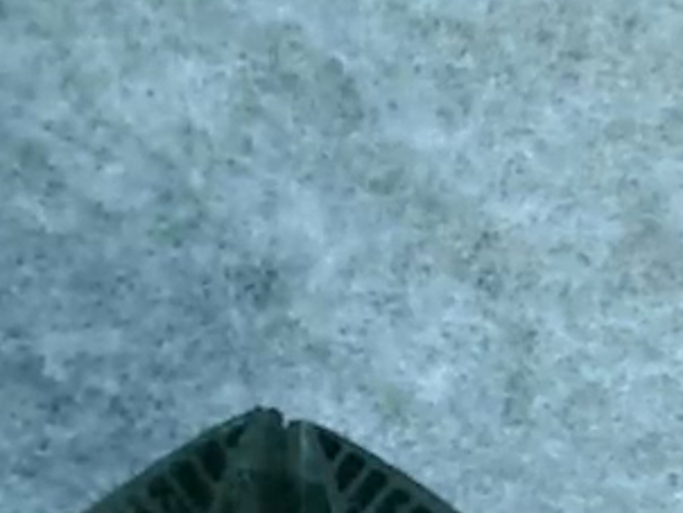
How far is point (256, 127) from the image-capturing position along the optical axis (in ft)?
0.451

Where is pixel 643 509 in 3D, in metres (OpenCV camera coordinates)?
(0.040, 0.034, 0.137)

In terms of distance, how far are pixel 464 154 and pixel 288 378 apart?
39 mm

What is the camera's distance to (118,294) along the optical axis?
13.3 cm

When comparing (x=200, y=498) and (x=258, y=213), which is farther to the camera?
(x=258, y=213)

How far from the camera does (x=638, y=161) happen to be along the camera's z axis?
141 mm

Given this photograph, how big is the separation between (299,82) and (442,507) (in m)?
0.061

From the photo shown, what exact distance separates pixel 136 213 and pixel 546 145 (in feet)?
0.185

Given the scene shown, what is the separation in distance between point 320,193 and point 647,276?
47 mm

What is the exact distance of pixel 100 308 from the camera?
0.436ft

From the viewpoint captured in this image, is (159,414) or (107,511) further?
(159,414)

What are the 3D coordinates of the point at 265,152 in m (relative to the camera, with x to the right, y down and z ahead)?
(-0.010, -0.014, 0.137)

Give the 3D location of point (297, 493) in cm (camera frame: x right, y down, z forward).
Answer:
(-0.5, 2.7, 11.4)

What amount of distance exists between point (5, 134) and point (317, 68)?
4.2 cm

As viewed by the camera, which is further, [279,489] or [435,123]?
[435,123]

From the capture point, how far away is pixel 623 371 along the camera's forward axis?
0.139 meters

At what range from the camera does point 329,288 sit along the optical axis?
5.35 inches

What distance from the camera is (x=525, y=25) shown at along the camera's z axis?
5.58 inches

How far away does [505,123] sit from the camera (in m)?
0.140

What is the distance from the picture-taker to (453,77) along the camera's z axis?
0.460 feet

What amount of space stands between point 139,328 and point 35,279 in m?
0.015
